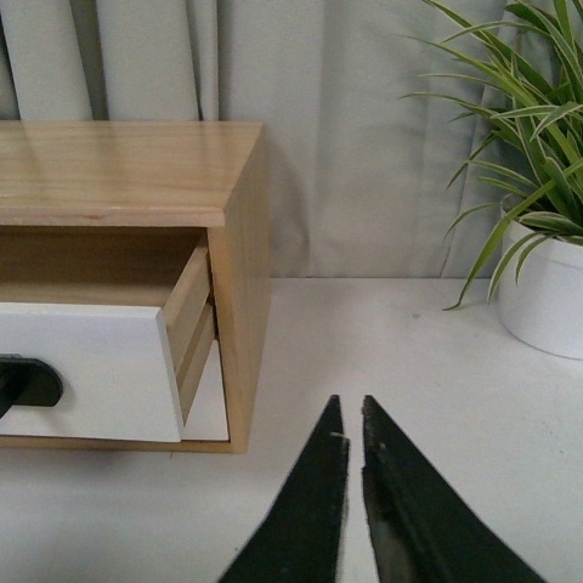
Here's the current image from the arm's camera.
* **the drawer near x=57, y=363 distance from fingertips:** 17.3 cm
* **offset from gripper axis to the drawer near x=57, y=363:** left 12.1 cm, down 6.9 cm
